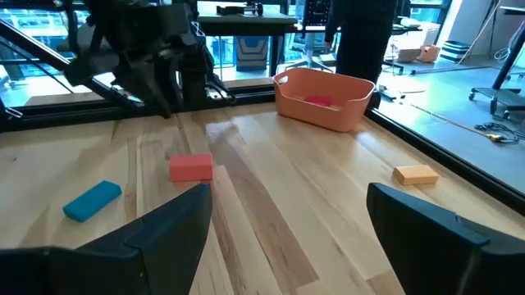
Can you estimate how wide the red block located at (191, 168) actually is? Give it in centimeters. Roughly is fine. About 4 centimeters
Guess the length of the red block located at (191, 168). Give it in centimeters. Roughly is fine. About 6 centimeters
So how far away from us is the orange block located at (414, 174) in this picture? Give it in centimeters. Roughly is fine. About 42 centimeters
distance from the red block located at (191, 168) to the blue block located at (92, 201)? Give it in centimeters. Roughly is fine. About 13 centimeters
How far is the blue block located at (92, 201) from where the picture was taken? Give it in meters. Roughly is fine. About 0.34 meters
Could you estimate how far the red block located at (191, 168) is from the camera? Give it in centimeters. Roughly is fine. About 39 centimeters
